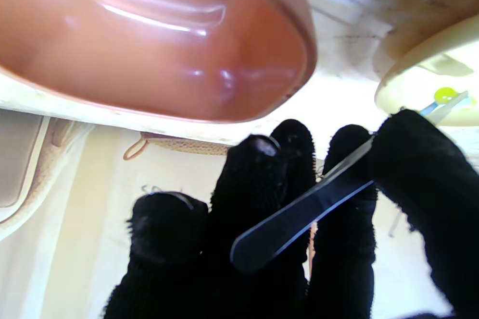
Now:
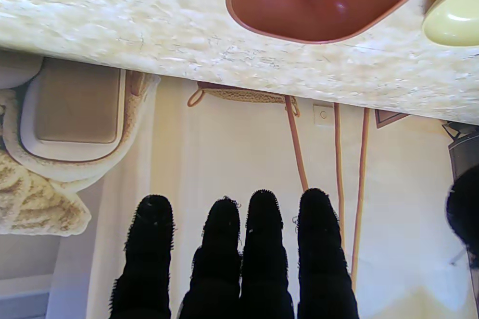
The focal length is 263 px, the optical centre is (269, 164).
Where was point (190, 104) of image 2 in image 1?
[126, 157]
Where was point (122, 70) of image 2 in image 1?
[45, 117]
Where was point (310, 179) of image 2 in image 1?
hidden
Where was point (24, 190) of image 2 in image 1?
out of view
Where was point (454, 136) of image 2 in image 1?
hidden
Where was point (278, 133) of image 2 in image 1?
hidden
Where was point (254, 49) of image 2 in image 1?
hidden
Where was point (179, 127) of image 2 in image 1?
[108, 185]
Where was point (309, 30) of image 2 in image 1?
[186, 109]
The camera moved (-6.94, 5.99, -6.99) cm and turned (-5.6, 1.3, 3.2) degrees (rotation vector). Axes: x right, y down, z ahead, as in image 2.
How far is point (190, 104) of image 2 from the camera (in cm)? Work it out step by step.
Match in image 1: (126, 157)
Lens distortion: small
Without the rotation = (126, 157) rotated by (5.6, -1.3, -3.2) degrees = (116, 139)
Shift in x = 116 - 190 = -74 px
Pixels from centre = 116 - 269 = -153 px
Depth = (focal length · move right - pixels from centre · move ahead) / shift = (263 · (-6.94) - (-153) · (-6.99)) / (-74) = (-1825.22 - 1069.47) / (-74) = -2894.69 / (-74) = 39.1 cm
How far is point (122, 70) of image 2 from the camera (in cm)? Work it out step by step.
Match in image 1: (45, 117)
Lens distortion: small
Without the rotation = (45, 117) rotated by (5.6, -1.3, -3.2) degrees = (27, 102)
Shift in x = 27 - 122 = -95 px
Pixels from centre = 27 - 269 = -242 px
Depth = (focal length · move right - pixels from centre · move ahead) / shift = (263 · (-6.94) - (-242) · (-6.99)) / (-95) = (-1825.22 - 1691.58) / (-95) = -3516.8 / (-95) = 37.0 cm
